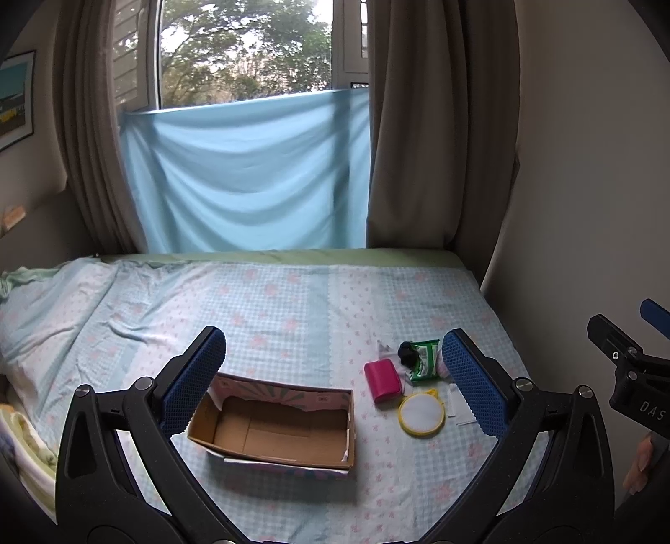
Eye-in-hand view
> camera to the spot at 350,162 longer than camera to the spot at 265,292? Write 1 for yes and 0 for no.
1
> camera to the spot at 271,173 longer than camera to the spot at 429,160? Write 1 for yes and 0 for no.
1
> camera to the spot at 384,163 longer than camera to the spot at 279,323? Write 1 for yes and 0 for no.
1
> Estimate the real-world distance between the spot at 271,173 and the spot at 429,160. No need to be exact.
I'd say 26 inches.
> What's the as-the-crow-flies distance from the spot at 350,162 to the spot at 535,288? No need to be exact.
Close to 35 inches.
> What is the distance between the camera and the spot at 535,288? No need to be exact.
Its depth is about 27 inches.
